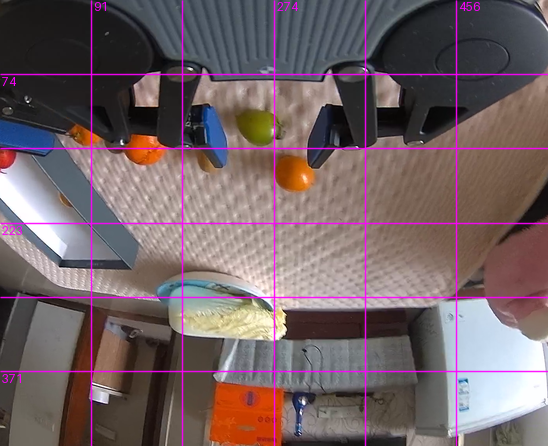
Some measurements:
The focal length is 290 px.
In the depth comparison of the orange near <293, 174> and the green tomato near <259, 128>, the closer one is the green tomato.
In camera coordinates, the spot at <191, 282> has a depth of 46.0 centimeters.
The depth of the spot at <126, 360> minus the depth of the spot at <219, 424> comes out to 156.5 centimeters.
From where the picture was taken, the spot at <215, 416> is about 136.8 centimeters away.
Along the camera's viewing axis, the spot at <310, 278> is 43.4 centimeters out.
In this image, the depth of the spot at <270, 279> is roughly 44.8 centimeters.
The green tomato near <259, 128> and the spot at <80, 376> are 284.0 centimeters apart.
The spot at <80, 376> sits 193.2 centimeters from the camera.
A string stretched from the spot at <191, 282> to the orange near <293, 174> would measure 30.1 centimeters.
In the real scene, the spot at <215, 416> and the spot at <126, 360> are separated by 217.0 centimeters, point to point.
